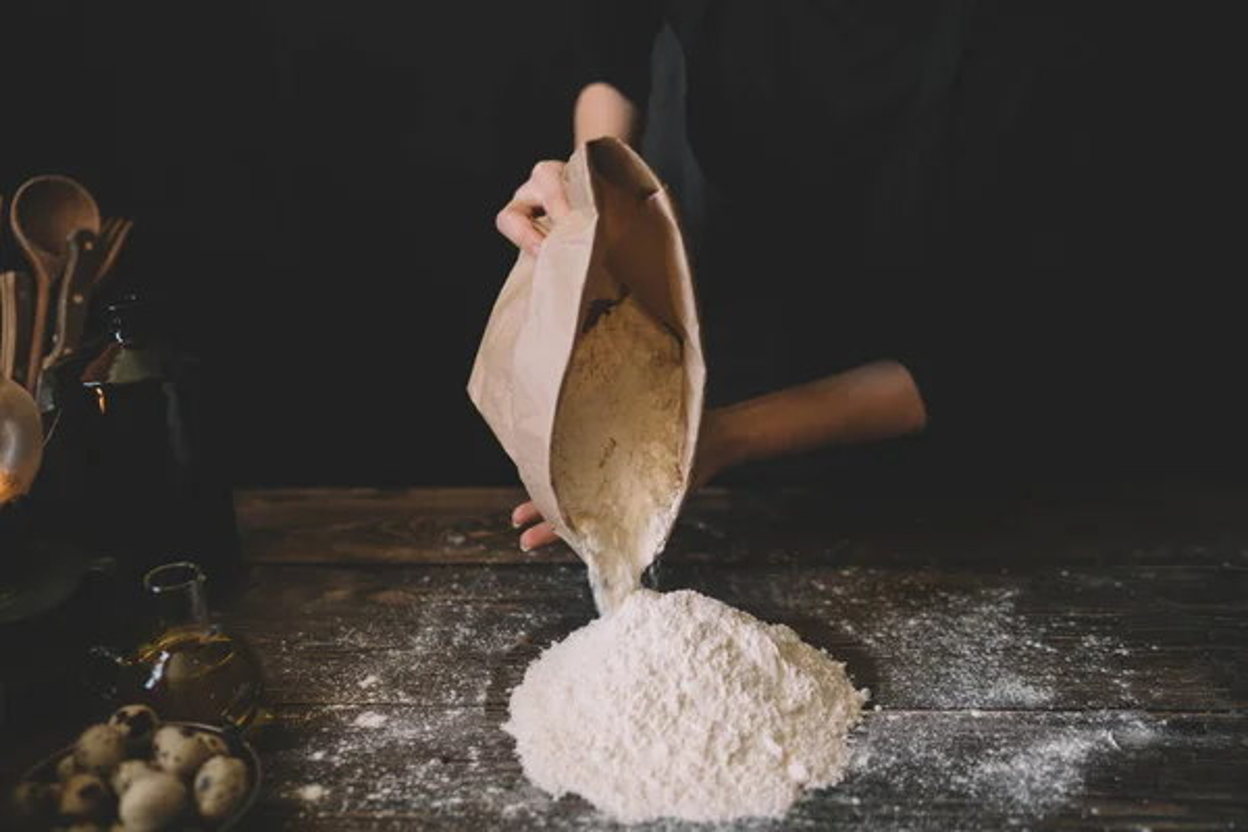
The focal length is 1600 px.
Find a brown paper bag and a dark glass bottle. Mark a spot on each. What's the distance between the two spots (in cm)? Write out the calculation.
Brown paper bag: at (564, 298), depth: about 105.3 cm
Dark glass bottle: at (159, 452), depth: about 124.7 cm
Offset across the image: about 34.0 cm
Depth offset = 124.7 - 105.3 = 19.4 cm
Total distance = sqrt(offset across the image^2 + depth offset^2) = sqrt(34.0^2 + 19.4^2) = 39.1 cm
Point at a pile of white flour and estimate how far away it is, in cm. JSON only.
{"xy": [683, 714], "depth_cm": 108.6}
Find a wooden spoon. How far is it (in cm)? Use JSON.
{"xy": [48, 242], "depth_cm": 136.2}
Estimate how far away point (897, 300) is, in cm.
139.7
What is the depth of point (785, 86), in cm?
140.7
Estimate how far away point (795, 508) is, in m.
1.434
